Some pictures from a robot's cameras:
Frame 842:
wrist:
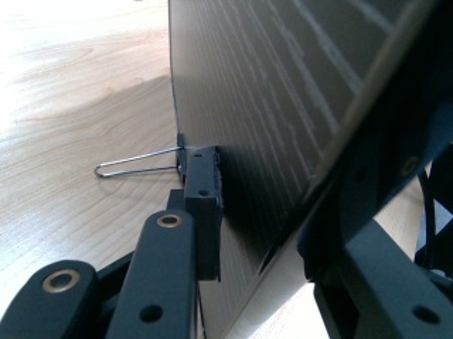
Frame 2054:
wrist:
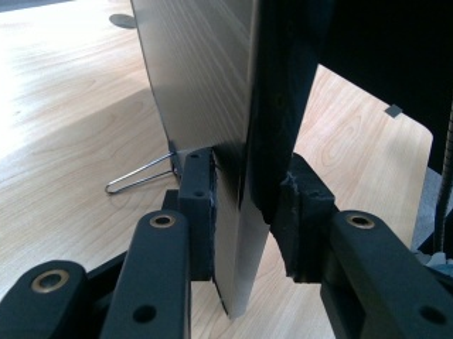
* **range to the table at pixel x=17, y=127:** 29.1 cm.
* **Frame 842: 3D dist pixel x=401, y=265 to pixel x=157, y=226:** 5.3 cm.
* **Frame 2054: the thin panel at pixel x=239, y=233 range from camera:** 11.8 cm.
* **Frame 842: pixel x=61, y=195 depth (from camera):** 21.8 cm.
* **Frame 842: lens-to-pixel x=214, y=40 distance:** 12.3 cm.
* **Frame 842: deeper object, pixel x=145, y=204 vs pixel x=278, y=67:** Pixel x=145, y=204.
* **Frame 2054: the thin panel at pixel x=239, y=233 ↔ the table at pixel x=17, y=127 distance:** 28.1 cm.
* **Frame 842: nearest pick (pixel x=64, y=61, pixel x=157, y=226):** Pixel x=157, y=226.
